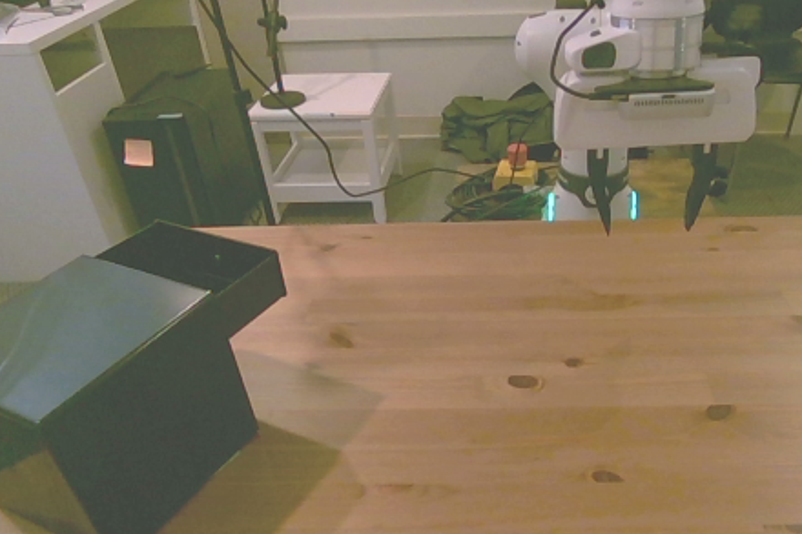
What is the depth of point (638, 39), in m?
0.64
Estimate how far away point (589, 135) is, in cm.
70.0
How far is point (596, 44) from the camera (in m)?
0.66
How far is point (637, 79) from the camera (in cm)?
67.4
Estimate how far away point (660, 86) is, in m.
0.66
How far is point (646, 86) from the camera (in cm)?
66.7
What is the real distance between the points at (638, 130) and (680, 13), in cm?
11.6
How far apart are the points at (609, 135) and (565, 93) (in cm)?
6.2
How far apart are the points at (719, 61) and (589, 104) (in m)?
0.13
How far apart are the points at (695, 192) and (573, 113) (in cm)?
15.5
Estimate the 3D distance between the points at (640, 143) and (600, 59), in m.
0.10
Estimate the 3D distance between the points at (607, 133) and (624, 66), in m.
0.07
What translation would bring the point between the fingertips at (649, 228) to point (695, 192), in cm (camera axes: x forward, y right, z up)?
-3.2, 4.0, 3.6
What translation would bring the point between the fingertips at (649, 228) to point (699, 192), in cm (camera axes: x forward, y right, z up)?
-3.2, 4.4, 3.6
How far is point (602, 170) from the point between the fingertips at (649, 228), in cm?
9.1
